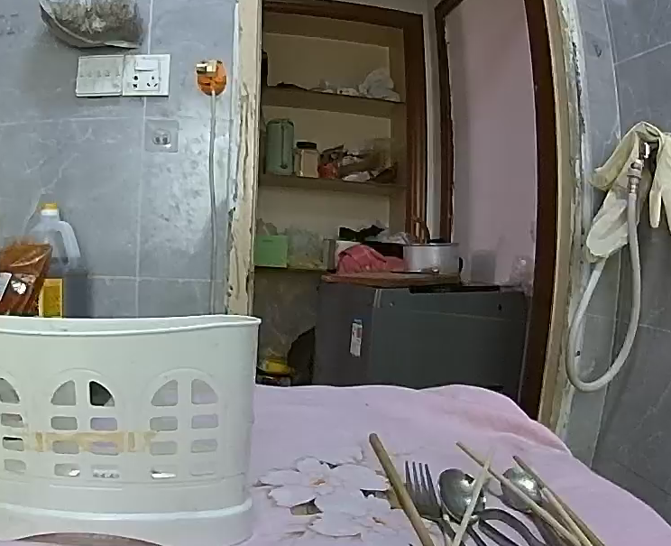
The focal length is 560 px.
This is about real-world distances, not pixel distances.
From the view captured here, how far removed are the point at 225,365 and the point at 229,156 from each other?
757 millimetres

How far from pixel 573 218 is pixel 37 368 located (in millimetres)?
1146

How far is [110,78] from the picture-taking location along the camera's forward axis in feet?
3.035

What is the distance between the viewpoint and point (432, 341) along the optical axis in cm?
146.7

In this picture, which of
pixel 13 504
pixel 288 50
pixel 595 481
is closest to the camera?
pixel 13 504

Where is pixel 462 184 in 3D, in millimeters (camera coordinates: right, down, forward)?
(504, -356, 2131)

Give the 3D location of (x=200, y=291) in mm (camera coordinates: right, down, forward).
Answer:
(-241, 32, 978)

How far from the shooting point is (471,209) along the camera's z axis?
6.697ft

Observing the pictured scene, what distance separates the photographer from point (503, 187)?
1.801 metres

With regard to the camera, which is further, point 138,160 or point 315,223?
point 315,223

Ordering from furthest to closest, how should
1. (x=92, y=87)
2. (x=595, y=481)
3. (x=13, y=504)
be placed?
(x=92, y=87)
(x=595, y=481)
(x=13, y=504)

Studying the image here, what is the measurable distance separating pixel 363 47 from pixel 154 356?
2457 millimetres

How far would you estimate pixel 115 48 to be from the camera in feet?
3.035

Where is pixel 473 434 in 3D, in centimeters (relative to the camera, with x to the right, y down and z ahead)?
(15.0, 16.1, 55.7)

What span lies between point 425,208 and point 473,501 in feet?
6.749

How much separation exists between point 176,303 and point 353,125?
1690 millimetres

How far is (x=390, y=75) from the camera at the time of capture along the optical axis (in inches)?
96.83

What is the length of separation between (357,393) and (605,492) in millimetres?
335

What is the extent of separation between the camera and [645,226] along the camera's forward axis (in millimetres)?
1063

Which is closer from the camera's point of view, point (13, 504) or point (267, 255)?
point (13, 504)

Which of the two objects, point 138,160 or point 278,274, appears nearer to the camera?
point 138,160

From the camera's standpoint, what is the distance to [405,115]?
2389 millimetres

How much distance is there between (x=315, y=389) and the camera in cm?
67.4
